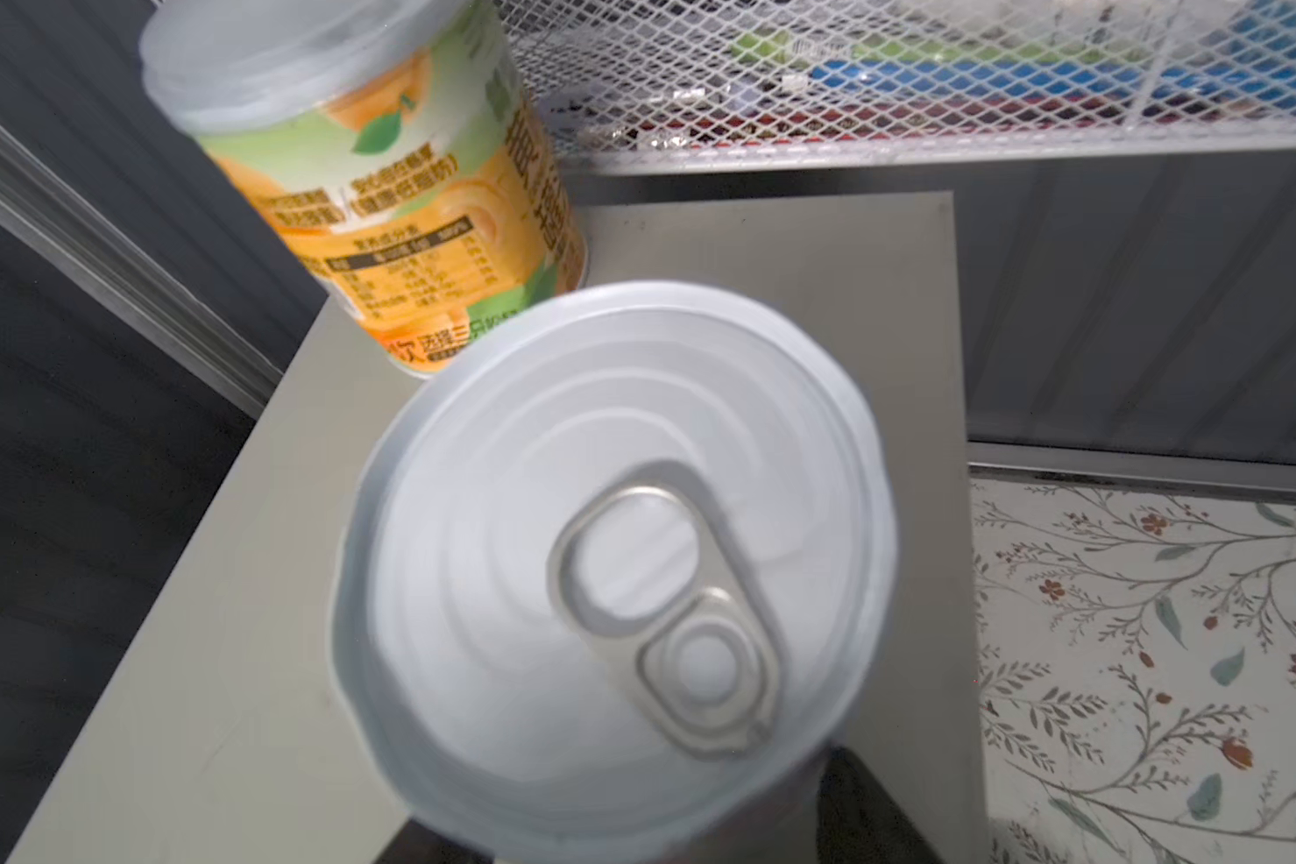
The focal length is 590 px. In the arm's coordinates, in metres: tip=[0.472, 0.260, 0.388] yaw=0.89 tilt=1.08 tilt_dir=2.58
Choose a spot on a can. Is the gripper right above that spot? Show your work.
Can: pixel (325, 58)
Spot straight below the gripper: (681, 799)
Offset right in the image ≈ -0.050 m
Offset up in the image ≈ 0.110 m
Image right, in the arm's axes = (cos(yaw), sin(yaw)) = (cos(0.89), sin(0.89)) = (0.629, 0.777)
Image up, in the arm's axes = (-sin(yaw), cos(yaw)) = (-0.777, 0.629)
Move = offset right · image right + offset up · image up = -0.050 · (0.629, 0.777) + 0.110 · (-0.777, 0.629) = (-0.117, 0.030) m
Target = tip + move = (0.472, 0.260) + (-0.117, 0.030) = (0.355, 0.290) m
Distance to move = √((-0.117)² + 0.030²) = 0.121 m
Lined up (within 0.02 m)? 0.121 ≥ 0.02, so no
